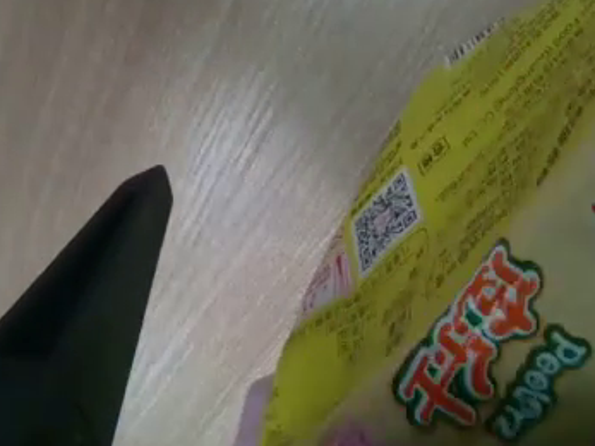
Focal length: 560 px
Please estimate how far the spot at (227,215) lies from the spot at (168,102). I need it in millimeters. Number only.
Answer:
62
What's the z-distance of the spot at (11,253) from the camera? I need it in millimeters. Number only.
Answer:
335
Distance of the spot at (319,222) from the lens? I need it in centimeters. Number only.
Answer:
27.2
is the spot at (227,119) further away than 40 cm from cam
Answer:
no
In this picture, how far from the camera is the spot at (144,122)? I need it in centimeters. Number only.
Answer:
28.1
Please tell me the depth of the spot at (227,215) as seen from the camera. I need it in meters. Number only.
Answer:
0.286
